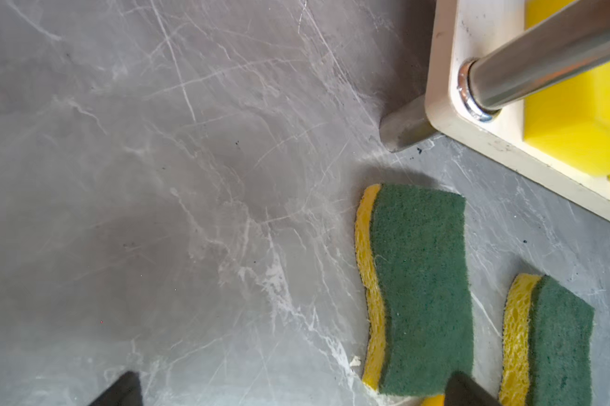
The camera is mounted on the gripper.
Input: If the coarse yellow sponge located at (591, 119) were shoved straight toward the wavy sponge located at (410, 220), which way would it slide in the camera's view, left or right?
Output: Left.
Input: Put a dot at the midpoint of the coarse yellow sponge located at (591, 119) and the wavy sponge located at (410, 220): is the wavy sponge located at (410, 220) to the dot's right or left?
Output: Left.
